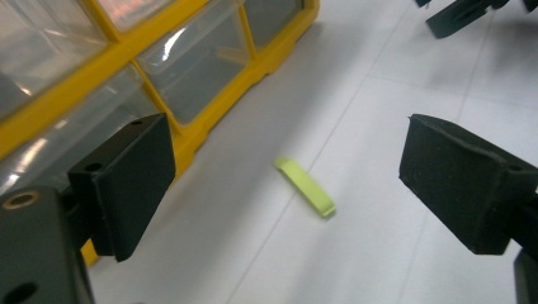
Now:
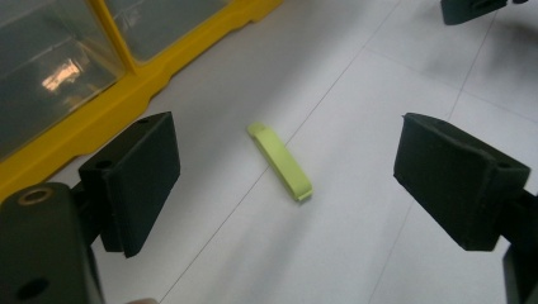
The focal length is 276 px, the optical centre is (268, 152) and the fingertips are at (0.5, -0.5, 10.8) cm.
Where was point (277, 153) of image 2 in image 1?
[301, 179]
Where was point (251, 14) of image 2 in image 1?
[266, 68]
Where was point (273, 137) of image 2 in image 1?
[296, 166]
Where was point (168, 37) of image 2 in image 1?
[201, 101]
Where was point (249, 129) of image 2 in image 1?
[275, 163]
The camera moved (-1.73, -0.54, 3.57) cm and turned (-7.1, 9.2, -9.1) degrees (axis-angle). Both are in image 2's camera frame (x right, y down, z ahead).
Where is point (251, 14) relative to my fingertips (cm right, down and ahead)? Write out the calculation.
Match in image 1: (266, 68)
Lens distortion: small
Corrected for the turn = (266, 68) rotated by (7.1, -9.2, 9.1) degrees = (237, 25)
Parallax in x = 237 - 251 = -14 px
Pixels from centre = 237 - 268 = -31 px
Depth = (focal length * move right - pixels from centre * move ahead) / parallax = (276 * (-1.73) - (-31) * 3.57) / (-14) = (-477.48 - (-110.67)) / (-14) = -366.81 / (-14) = 26.2 cm
Right of the camera = (x - centre x) * depth / focal length = (251 - 268) * 26.2 / 276 = -1.6 cm
Down from the camera = (y - centre y) * depth / focal length = (14 - 152) * 26.2 / 276 = -13.1 cm
From the fingertips = (right, down, depth) - fingertips = (-1.6, -13.1, 26.2) - (0.5, -0.5, 10.8) = (-2.1, -12.6, 15.4) cm
Between the fingers? no
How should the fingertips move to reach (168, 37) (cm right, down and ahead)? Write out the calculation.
Match in image 1: (201, 101)
Lens distortion: small
Corrected for the turn = (201, 101) rotated by (7.1, -9.2, 9.1) degrees = (161, 46)
Parallax in y = 46 - 37 = 9 px, too small to triangulate
Estimated depth: about 20.9 cm
Right of the camera: about -7.7 cm
Down from the camera: about -8.8 cm
From the fingertips = (right, down, depth) - fingertips = (-7.7, -8.8, 20.9) - (0.5, -0.5, 10.8) = (-8.2, -8.3, 10.1) cm
Between the fingers? no
